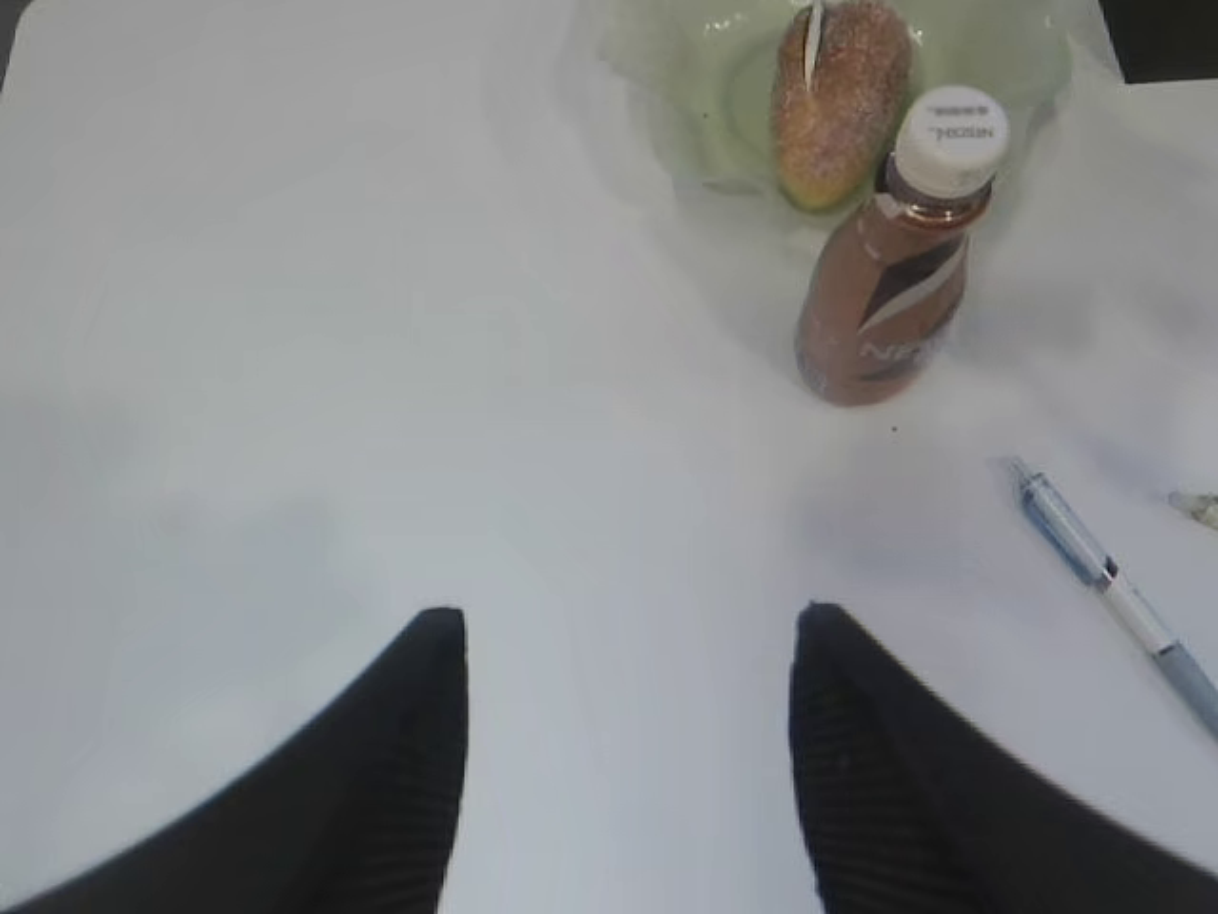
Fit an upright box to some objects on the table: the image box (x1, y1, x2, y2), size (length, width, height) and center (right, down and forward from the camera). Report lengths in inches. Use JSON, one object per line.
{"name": "brown plastic bottle", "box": [796, 86, 1007, 406], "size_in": [1.8, 1.7, 6.4], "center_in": [4.1, -2.4, 14.0]}

